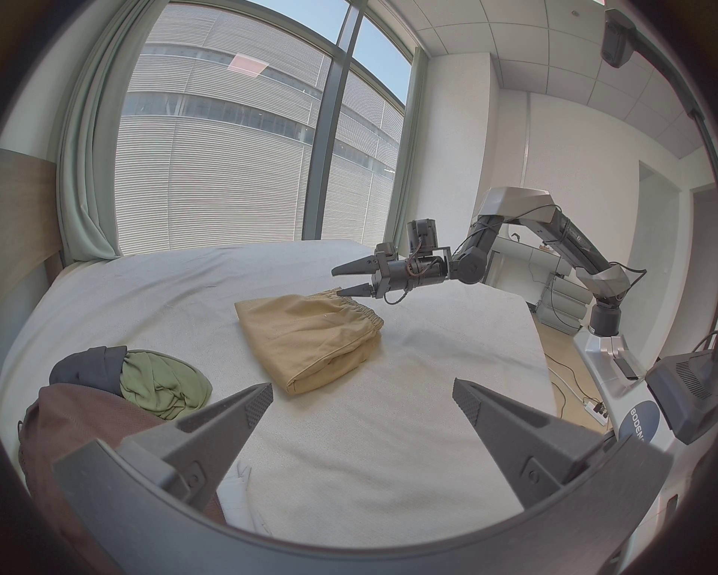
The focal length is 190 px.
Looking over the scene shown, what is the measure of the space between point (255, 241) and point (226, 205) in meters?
0.321

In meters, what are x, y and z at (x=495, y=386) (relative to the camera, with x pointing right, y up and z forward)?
(0.265, -0.191, 0.301)

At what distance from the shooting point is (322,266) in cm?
83.0

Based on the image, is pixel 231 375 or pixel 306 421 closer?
pixel 306 421

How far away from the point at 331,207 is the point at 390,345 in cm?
145.0

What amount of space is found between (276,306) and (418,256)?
0.955 feet

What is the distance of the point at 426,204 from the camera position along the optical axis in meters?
1.926

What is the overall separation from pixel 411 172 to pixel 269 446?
7.690 ft

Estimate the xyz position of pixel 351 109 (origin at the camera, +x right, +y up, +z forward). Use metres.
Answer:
(-0.064, 1.548, 1.305)

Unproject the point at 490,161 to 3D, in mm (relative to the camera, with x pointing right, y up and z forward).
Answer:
(1508, 1455, 1707)

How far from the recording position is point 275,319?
0.337 m

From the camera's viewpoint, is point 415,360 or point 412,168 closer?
point 415,360

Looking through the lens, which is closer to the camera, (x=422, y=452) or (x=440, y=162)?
(x=422, y=452)

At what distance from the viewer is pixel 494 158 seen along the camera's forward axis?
72.74 inches

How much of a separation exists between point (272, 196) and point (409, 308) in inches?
48.14

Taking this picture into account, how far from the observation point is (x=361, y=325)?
358 millimetres

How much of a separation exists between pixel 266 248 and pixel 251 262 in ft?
0.970

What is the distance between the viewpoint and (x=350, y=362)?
0.309m

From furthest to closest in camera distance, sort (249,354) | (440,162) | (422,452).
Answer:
(440,162) > (249,354) > (422,452)

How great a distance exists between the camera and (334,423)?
217 millimetres

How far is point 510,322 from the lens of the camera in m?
0.590

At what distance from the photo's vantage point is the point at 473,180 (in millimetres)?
1607

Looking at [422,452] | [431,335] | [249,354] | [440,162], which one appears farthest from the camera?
[440,162]
